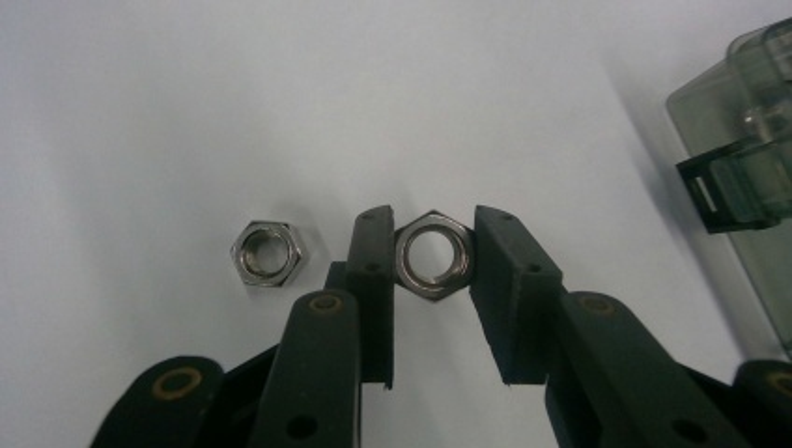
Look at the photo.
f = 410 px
the nut at (262, 232) width, estimated:
2.2 cm
